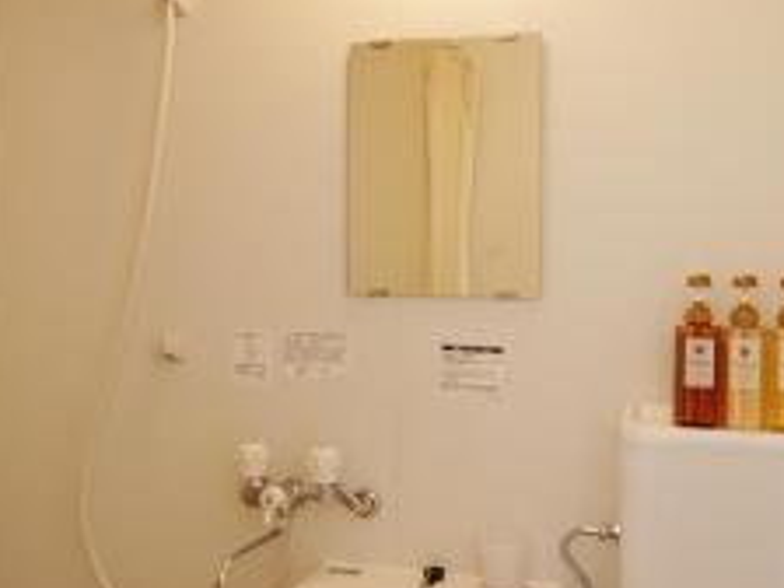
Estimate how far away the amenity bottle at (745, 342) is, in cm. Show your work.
Edge pixels: (746, 273), (746, 429)
True size ≈ 24.1 cm
Size in the image = 429 − 273 = 156 px
Focal length ≈ 740 px
Depth = focal length × true size ÷ size in the image = 740 × 24.1 ÷ 156 = 114.3 cm
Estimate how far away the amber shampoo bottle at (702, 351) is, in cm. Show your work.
Edge pixels: (700, 273), (700, 428)
True size ≈ 24.3 cm
Size in the image = 428 − 273 = 155 px
Depth = focal length × true size ÷ size in the image = 740 × 24.3 ÷ 155 = 116.0 cm
